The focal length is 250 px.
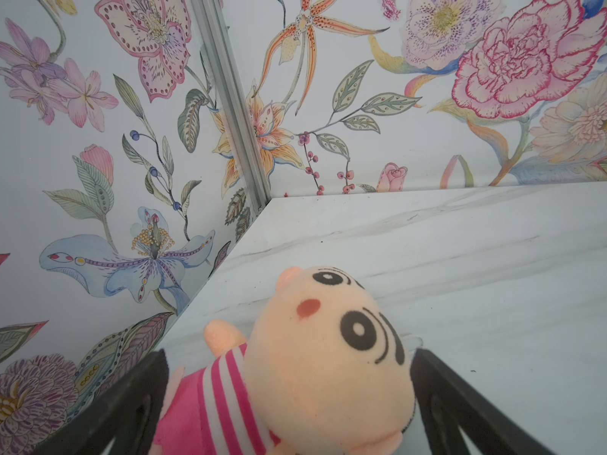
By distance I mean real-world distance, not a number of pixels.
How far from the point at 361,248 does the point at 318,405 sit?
0.743 feet

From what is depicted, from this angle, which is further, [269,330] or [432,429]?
[269,330]

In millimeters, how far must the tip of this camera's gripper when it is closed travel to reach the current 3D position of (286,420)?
65

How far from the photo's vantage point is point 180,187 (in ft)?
1.297

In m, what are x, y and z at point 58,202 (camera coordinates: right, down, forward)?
(-0.254, -0.025, 0.251)

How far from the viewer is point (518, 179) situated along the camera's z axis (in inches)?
16.69

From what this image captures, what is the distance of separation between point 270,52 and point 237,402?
48.6 cm

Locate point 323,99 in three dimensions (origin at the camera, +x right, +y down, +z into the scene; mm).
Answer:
(34, -215, 456)

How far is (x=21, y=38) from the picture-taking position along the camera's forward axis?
0.220 meters

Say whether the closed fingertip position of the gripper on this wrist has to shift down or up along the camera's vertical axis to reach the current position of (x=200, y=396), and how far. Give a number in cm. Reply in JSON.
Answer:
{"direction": "down", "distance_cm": 4.7}

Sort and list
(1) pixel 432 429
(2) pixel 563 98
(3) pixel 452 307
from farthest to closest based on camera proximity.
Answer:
(2) pixel 563 98 > (3) pixel 452 307 > (1) pixel 432 429

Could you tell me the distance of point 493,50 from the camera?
1.169 feet

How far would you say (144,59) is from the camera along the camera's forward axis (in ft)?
1.099

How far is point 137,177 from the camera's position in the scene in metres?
0.329

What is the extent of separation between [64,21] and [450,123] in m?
0.511

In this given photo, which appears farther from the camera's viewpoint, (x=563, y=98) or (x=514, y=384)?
(x=563, y=98)

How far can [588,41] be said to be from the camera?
328mm

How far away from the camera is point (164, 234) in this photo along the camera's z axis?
0.367 meters

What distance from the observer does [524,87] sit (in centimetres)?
36.6

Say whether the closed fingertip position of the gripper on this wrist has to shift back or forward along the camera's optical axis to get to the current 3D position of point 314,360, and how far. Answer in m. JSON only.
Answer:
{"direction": "forward", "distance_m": 0.048}

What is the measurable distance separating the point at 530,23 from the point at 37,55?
564 mm

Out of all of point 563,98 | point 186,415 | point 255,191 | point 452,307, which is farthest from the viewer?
point 255,191

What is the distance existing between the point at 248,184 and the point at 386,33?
0.355 meters

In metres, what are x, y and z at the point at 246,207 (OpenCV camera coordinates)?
(-0.126, -0.042, 0.555)

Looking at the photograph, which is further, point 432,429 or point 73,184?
point 73,184

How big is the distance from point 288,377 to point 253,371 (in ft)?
0.072

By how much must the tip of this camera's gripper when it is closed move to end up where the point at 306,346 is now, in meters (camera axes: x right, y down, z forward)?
(0.006, 0.016, 0.052)
